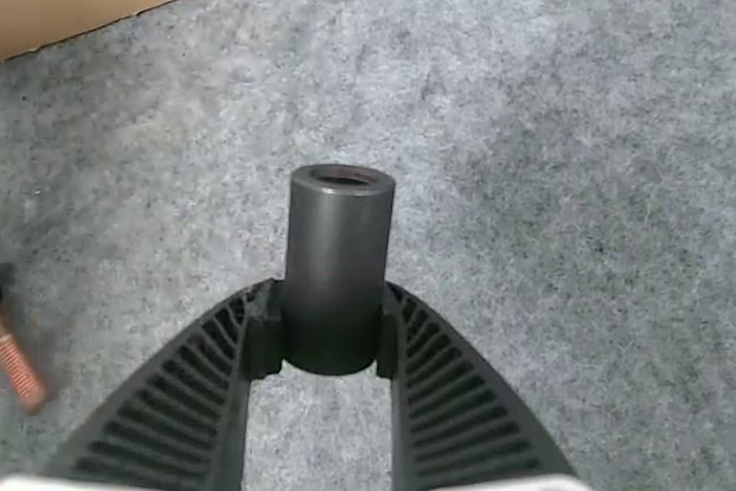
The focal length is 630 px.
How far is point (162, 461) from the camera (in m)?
0.08
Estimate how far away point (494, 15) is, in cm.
23.8
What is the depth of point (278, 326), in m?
0.12
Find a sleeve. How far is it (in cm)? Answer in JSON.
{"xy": [340, 258], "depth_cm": 11.7}
